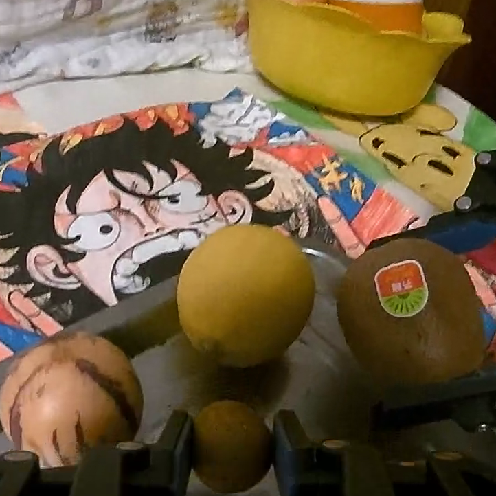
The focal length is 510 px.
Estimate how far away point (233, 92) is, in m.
0.385
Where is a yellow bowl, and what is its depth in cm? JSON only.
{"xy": [348, 51], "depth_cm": 34.6}
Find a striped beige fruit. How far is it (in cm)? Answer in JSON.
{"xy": [70, 401], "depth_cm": 14.9}
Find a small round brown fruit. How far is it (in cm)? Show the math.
Location: (231, 473)
Edges: (232, 400), (232, 494)
Span in the image = 494 − 400 = 94 px
Real span ≈ 2.9 cm
Depth = focal length × real span ÷ span in the image = 510 × 2.9 ÷ 94 = 15.7 cm
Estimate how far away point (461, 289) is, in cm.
17.4
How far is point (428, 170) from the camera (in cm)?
38.0
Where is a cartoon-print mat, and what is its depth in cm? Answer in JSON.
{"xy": [91, 209], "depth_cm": 27.5}
